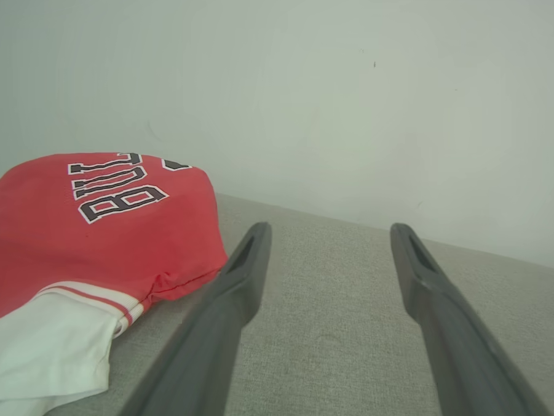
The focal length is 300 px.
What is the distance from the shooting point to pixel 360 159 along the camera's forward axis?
60.7cm

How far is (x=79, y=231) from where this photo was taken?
271 mm

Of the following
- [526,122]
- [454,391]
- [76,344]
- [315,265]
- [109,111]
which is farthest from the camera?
[109,111]

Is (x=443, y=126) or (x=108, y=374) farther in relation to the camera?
(x=443, y=126)

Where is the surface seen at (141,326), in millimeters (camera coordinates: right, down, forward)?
(-108, 95, 256)

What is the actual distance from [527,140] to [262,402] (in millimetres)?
672

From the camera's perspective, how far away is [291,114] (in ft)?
1.944

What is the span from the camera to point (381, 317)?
28.6cm

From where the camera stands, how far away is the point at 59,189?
0.944ft

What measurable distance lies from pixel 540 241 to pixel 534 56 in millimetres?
416

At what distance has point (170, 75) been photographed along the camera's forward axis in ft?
1.968

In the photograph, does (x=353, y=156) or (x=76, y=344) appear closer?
(x=76, y=344)

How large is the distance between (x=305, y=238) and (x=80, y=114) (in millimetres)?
564

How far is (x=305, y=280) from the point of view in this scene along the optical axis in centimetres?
32.2

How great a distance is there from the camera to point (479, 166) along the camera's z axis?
1.885 ft

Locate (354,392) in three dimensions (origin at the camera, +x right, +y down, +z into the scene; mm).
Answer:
(58, 139, 221)

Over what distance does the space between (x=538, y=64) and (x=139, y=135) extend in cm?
79.9

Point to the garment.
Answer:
(79,248)
